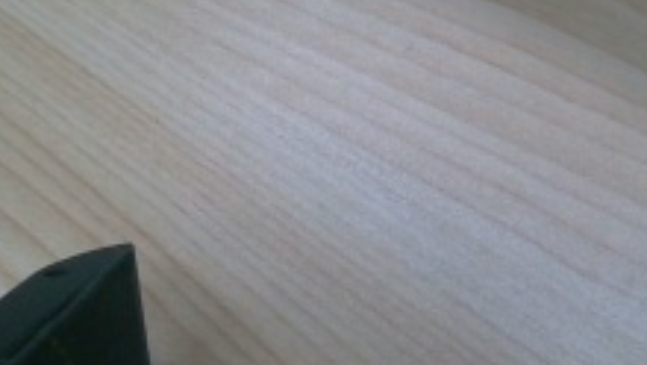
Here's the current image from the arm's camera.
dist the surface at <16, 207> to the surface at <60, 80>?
26 mm
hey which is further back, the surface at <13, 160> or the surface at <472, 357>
the surface at <13, 160>
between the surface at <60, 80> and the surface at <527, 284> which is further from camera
the surface at <60, 80>
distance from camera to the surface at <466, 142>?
105 mm
